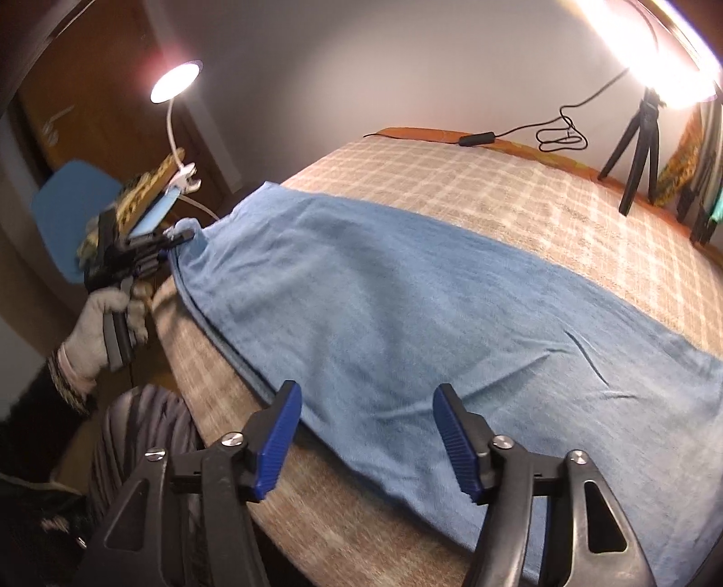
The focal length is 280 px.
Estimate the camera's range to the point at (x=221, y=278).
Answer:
Roughly 32.7 centimeters.
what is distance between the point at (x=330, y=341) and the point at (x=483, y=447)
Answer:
Around 16.7 centimeters, point to point.
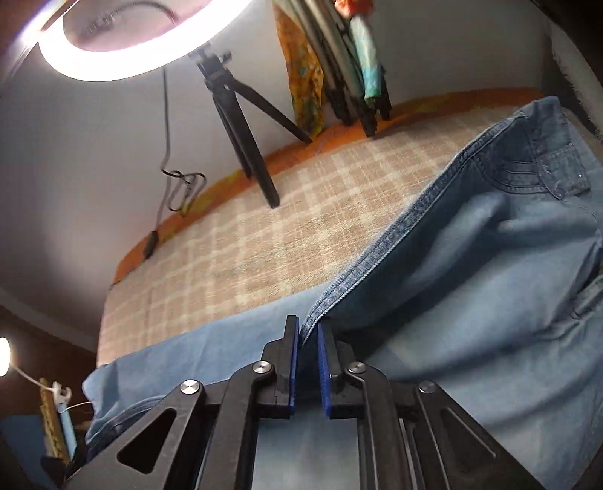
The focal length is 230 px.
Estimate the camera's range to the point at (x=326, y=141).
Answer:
Roughly 31.2 centimeters.
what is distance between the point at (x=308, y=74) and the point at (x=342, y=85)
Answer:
Around 5.4 centimeters, point to point.
